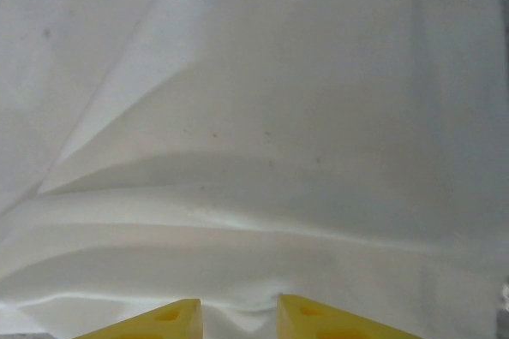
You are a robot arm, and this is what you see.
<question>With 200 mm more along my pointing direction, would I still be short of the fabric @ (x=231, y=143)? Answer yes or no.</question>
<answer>No.</answer>
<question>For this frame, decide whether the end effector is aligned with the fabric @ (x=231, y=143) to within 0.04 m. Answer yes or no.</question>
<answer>Yes.</answer>
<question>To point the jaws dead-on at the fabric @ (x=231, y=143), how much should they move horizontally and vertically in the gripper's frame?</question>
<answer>Left: 3 mm, then up: 25 mm.</answer>
